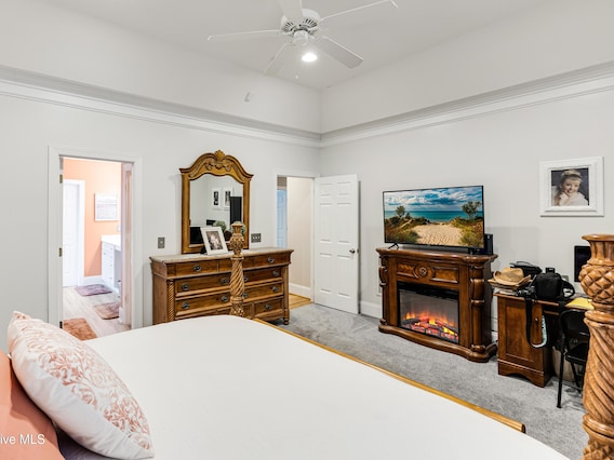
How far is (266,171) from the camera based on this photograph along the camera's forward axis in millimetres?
4941

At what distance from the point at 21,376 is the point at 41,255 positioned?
2.97 metres

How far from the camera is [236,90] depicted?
4.32m

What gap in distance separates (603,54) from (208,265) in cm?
415

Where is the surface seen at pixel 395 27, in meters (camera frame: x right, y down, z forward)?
(0.88, -2.04, 3.48)

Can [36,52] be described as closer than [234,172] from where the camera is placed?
Yes

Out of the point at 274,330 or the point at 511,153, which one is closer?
the point at 274,330

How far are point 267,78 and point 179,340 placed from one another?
12.6 ft

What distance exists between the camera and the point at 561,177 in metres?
3.35

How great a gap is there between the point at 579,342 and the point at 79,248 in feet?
25.5

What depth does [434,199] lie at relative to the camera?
3.99 metres

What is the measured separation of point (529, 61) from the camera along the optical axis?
336 centimetres

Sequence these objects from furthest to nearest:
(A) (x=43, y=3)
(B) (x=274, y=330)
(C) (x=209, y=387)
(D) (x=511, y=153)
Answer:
(D) (x=511, y=153), (A) (x=43, y=3), (B) (x=274, y=330), (C) (x=209, y=387)

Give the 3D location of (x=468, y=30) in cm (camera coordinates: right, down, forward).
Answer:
(167, -208, 363)

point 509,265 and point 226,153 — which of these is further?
point 226,153

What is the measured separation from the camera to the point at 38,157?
10.3ft

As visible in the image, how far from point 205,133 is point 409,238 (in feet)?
9.40

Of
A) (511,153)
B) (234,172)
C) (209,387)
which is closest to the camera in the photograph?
(209,387)

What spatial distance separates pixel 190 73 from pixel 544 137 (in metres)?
3.83

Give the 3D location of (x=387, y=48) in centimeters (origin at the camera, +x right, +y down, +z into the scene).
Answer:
(91, -207, 393)

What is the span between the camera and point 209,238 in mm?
4190

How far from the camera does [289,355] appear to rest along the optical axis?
5.48ft

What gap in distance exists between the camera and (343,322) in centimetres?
462
